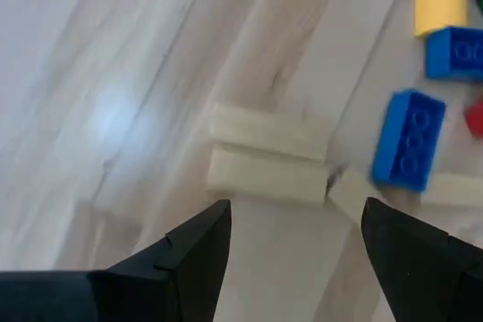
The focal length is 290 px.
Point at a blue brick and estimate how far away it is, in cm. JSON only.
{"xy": [415, 111], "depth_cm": 19.4}
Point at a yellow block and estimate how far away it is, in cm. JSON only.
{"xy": [439, 13], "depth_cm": 20.0}
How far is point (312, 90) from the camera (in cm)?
19.8
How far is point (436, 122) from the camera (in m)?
0.197
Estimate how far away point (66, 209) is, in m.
0.164
